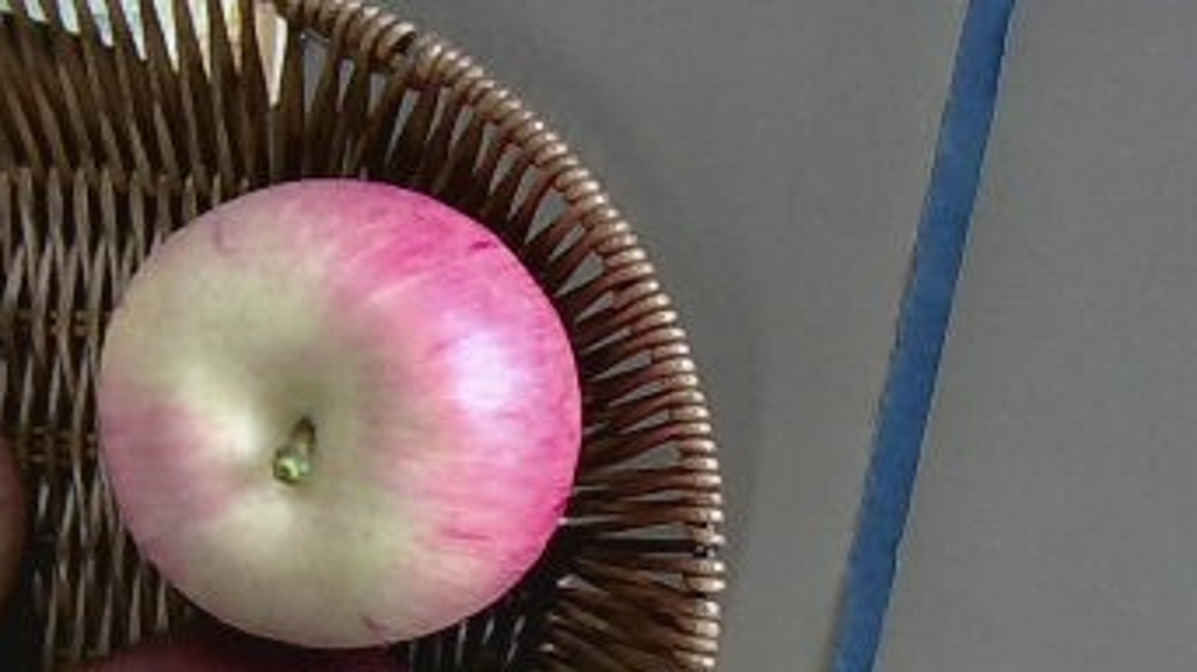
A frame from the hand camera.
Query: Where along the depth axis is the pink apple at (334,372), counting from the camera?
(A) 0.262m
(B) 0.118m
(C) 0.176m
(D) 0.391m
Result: (A) 0.262m
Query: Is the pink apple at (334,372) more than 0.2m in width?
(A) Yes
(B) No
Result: (B) No
